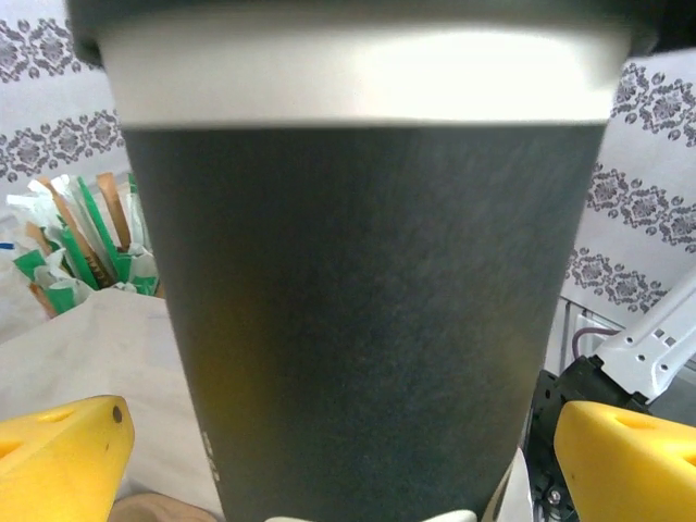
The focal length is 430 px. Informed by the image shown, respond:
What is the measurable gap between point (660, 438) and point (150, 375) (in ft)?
0.77

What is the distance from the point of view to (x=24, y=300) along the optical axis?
0.49 metres

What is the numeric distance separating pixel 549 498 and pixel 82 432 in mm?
516

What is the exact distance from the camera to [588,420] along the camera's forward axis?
0.08m

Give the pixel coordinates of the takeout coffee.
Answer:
[370, 284]

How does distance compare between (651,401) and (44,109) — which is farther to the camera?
(44,109)

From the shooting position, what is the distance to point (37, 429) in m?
0.07

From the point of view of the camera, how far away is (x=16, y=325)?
18.43 inches

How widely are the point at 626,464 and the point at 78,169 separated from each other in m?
0.78

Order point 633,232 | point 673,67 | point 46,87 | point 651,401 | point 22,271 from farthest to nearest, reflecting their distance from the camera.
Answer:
point 633,232
point 46,87
point 673,67
point 651,401
point 22,271

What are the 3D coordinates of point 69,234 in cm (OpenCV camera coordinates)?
(-18.4, -2.1, 28.8)

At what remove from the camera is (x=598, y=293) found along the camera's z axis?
0.73 meters

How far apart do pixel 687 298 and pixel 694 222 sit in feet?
1.05

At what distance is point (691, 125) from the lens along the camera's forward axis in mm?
551

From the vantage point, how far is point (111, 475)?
8.9 cm

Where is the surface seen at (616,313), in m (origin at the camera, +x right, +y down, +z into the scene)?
(0.474, 0.085, 0.730)

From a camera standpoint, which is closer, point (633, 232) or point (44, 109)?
point (44, 109)

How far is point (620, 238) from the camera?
67.0 cm
